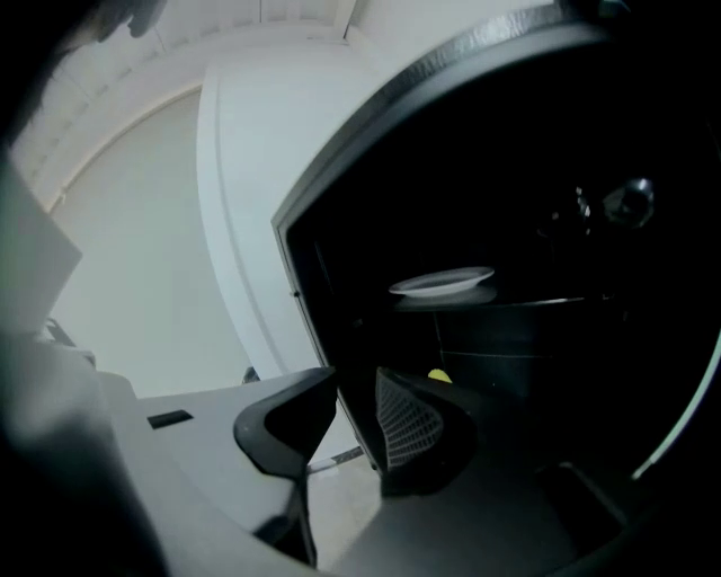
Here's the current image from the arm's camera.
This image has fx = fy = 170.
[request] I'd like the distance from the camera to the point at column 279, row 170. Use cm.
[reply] It's 56.2 centimeters away.
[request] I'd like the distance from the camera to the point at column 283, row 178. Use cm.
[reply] It's 56.8 centimeters away.
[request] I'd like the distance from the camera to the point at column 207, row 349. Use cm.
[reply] It's 68.3 centimeters away.
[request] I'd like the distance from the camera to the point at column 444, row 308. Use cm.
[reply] It's 19.6 centimeters away.
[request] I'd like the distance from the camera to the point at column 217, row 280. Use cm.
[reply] It's 50.9 centimeters away.
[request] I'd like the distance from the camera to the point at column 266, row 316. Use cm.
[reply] It's 56.8 centimeters away.
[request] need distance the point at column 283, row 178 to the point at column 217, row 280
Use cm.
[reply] My estimate is 45.6 centimeters.
